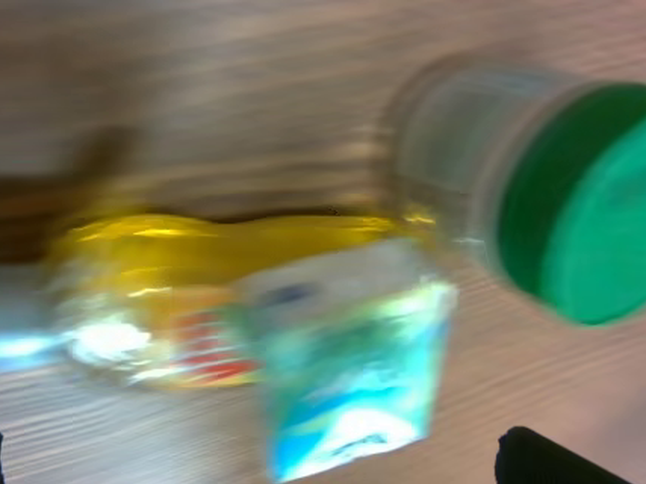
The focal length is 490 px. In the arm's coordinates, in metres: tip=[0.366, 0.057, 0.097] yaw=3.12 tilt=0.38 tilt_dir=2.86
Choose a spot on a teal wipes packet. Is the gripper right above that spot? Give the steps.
Teal wipes packet: at (348, 307)
Spot straight below the gripper: (189, 294)
Gap right in the image ≈ 0.039 m
Gap up in the image ≈ 0.002 m
Image right, in the arm's axes = (cos(yaw), sin(yaw)) = (cos(3.12), sin(3.12)) = (-1.000, 0.022)
Image up, in the arm's axes = (-sin(yaw), cos(yaw)) = (-0.022, -1.000)
Move = gap right × image right + gap up × image up = 0.039 × (-1.000, 0.022) + 0.002 × (-0.022, -1.000) = (-0.039, -0.001) m
Target = tip + move = (0.366, 0.057) + (-0.039, -0.001) = (0.327, 0.056) m
Length of the move = √((-0.039)² + (-0.001)²) = 0.039 m
Lined up (within 0.02 m)? 0.039 ≥ 0.02, so no
